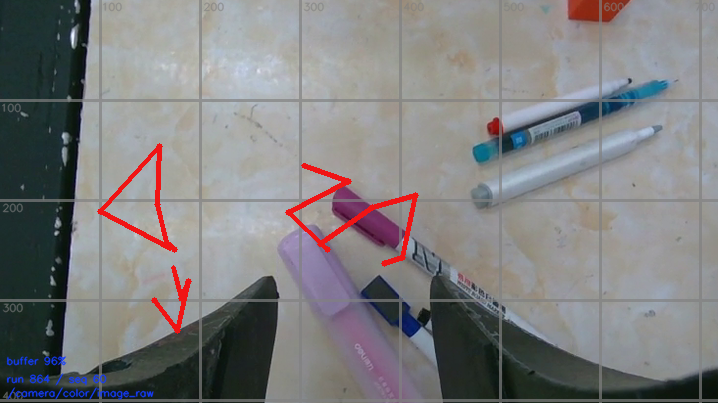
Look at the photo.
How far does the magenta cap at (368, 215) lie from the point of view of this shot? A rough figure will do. 214 mm
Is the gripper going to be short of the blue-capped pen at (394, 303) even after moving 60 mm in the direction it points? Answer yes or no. No
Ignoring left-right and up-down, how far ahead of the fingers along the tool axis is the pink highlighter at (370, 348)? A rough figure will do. 7 mm
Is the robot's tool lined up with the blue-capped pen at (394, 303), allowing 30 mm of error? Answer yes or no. No
